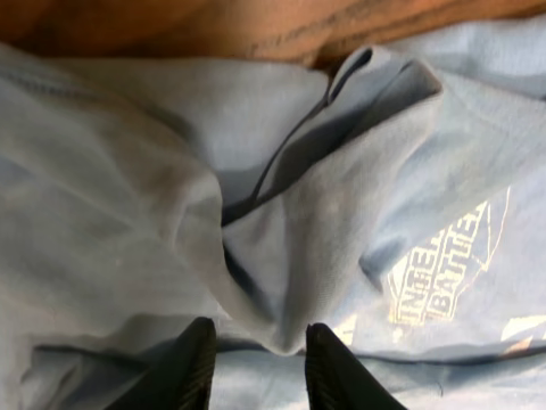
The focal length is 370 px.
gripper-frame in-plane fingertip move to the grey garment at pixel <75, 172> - Left: 2.6 inches; up: 1.0 inches.
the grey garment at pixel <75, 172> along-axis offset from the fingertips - 2.0 inches.
